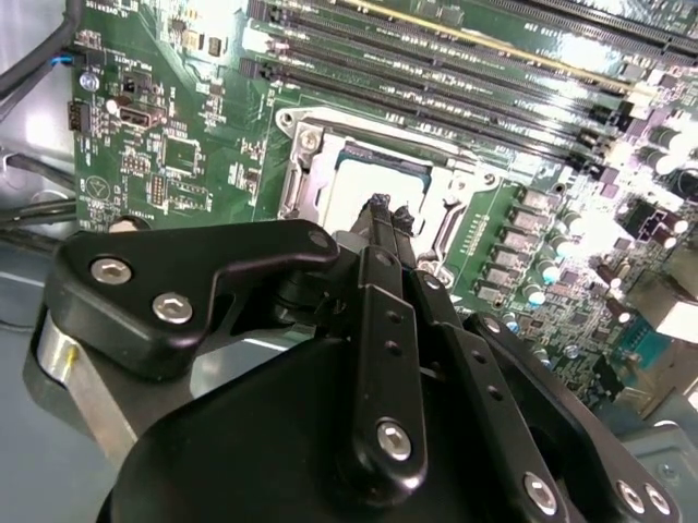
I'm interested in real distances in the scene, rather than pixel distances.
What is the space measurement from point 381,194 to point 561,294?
10.8cm

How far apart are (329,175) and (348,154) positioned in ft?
0.04

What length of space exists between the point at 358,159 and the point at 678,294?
0.15 metres

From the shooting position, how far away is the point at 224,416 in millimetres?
63

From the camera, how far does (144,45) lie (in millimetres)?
180

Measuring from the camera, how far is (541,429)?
9.6 cm

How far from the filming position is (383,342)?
82 millimetres

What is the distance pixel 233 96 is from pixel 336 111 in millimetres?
45

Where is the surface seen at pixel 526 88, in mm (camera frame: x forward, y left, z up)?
(174, -73, 69)

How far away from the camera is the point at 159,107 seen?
0.628ft

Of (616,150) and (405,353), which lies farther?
(616,150)

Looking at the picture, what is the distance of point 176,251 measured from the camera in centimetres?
8.4

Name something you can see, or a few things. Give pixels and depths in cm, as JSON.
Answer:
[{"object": "cpu", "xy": [365, 189], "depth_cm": 19.3}]

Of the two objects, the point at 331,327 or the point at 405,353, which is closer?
the point at 405,353

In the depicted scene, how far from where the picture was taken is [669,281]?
0.20 metres

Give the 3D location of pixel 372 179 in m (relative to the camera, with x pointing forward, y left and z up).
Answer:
(0.191, -0.011, 0.035)

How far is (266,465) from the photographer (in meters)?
0.06

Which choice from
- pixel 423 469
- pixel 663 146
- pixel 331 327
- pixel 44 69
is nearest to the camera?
pixel 423 469
